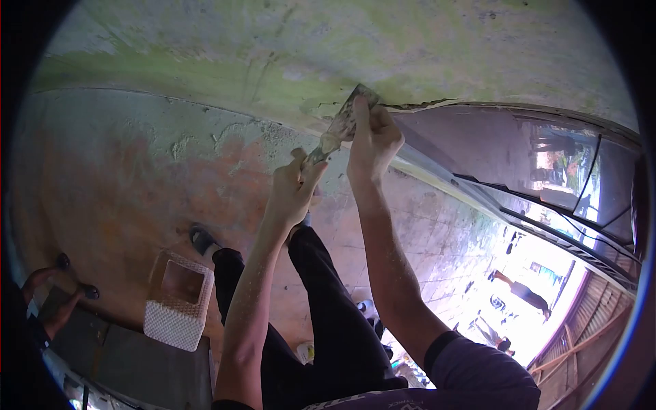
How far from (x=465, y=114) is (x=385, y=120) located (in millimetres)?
141

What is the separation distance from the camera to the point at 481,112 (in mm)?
210

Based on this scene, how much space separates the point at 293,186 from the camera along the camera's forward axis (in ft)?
0.983

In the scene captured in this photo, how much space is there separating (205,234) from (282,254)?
42.5 centimetres

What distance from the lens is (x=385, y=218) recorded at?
0.291 meters

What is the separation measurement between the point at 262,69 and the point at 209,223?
0.808 m

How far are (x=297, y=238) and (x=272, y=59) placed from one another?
0.792 m

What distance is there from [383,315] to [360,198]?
0.213 meters

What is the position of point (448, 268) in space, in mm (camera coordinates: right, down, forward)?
(1288, 661, 1922)

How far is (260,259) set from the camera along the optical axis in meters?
0.297

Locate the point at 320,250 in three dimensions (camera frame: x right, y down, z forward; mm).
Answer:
(-32, 172, 812)

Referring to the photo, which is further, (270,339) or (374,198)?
(270,339)

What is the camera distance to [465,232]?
1.864 meters

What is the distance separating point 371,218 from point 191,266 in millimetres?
951

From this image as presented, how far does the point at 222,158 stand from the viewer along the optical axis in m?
0.833

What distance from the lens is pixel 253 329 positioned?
0.280m

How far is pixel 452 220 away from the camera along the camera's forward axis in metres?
1.673

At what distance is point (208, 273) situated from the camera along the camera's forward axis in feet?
2.912

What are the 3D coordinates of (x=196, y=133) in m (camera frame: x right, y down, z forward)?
(-0.573, -0.316, 0.741)
